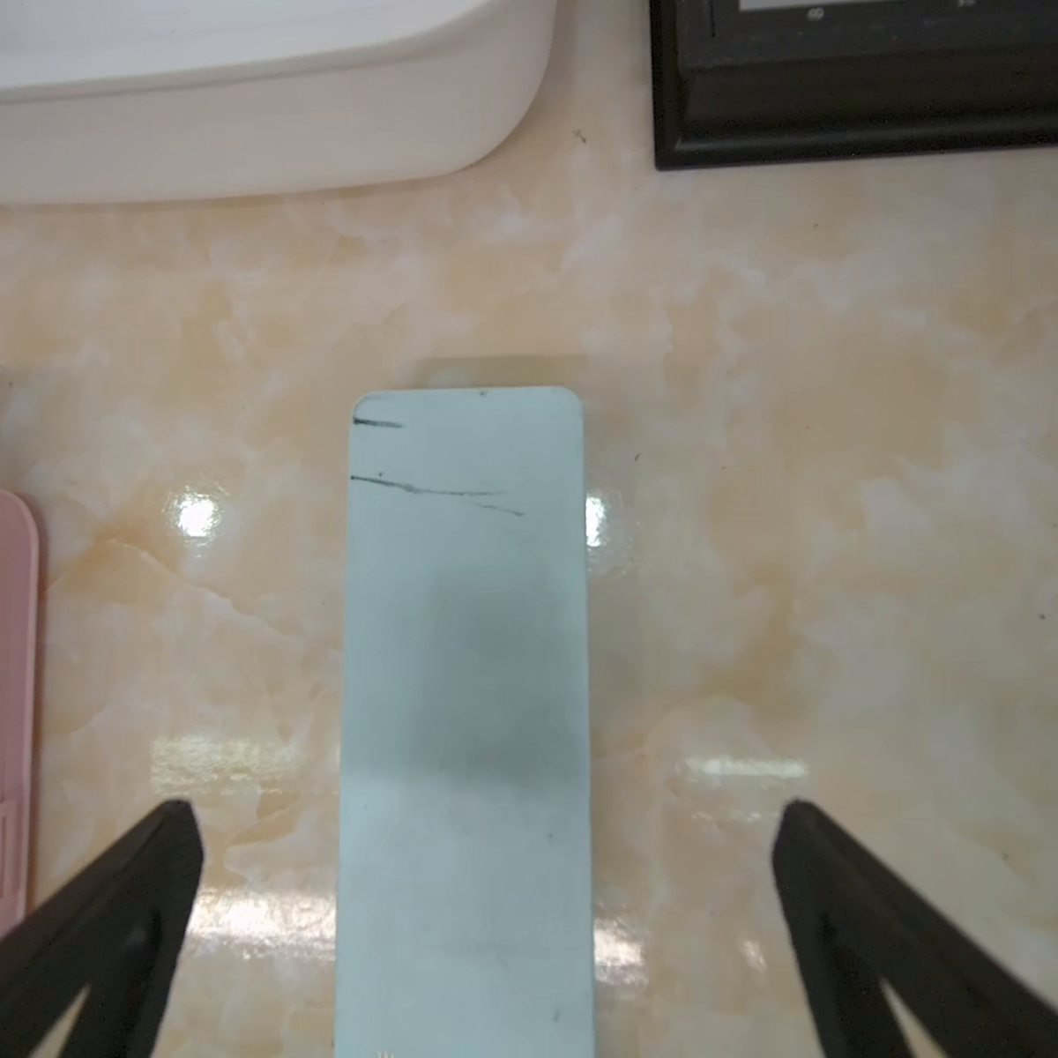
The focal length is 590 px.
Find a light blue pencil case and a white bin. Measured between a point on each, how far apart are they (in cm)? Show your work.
Light blue pencil case: pixel (468, 642), depth ≈ 15.6 cm
White bin: pixel (120, 137), depth ≈ 15.7 cm
Offset in the image plane ≈ 15.5 cm
Depth offset = 15.7 - 15.6 = 0.1 cm
Total distance = √(offset in the image plane² + depth offset²) = √(15.5² + 0.1²) = 15.5 cm
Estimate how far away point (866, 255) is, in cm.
18.0
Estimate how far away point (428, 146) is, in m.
0.168
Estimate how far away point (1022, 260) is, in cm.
17.6
